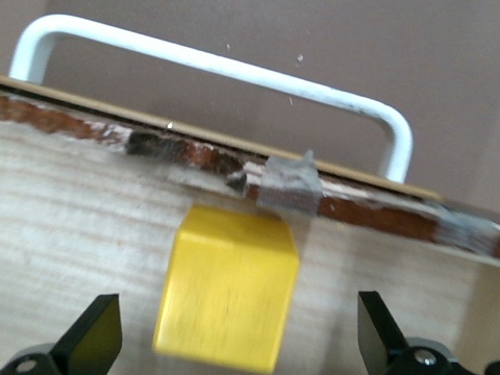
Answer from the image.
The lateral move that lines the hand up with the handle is 7.9 cm left.
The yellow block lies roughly 2.0 cm from the fingertips.
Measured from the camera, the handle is 15.9 cm away.
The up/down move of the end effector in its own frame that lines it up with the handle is 10.6 cm up.
